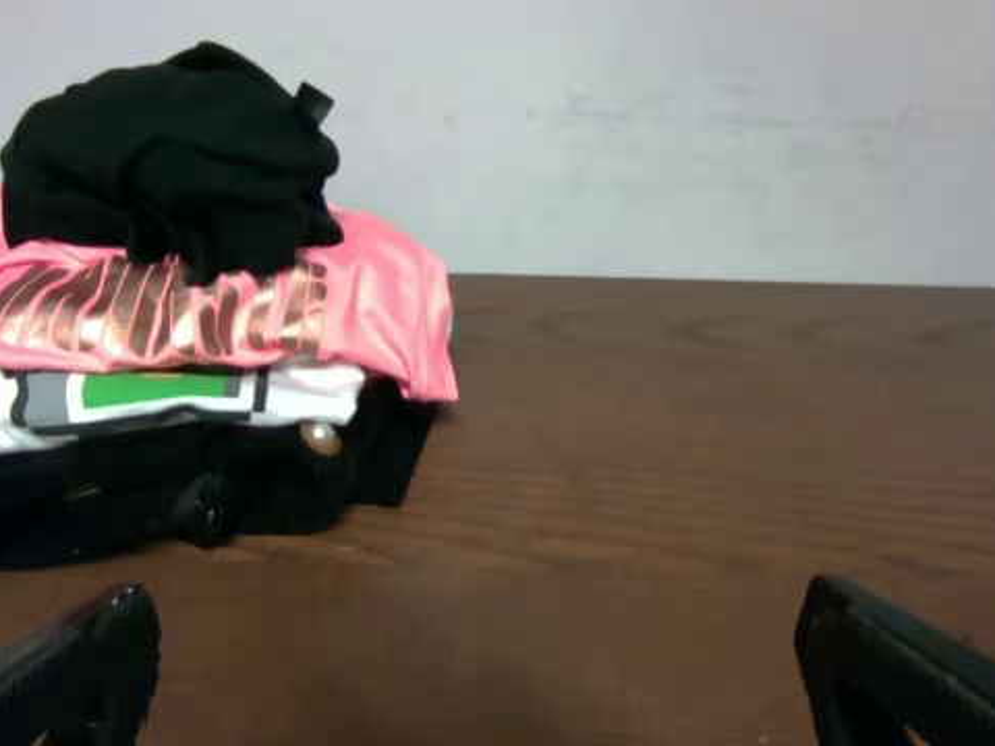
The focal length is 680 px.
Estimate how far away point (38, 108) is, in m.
0.307
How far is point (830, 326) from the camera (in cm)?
54.5
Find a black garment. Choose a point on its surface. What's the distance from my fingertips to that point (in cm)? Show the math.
Where the fingertips would meet: at (459, 612), depth ≈ 9.5 cm
Black garment: at (166, 162), depth ≈ 29.3 cm
Ahead = object depth − fingertip depth = 29.3 − 9.5 = 19.8 cm
Right of the fingertips ≈ -13.0 cm
Down from the fingertips ≈ -12.6 cm
Distance = √(ahead² + right² + down²) = √(19.8² + (-13.0)² + (-12.6)²) = 26.8 cm
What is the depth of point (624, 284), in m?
0.609
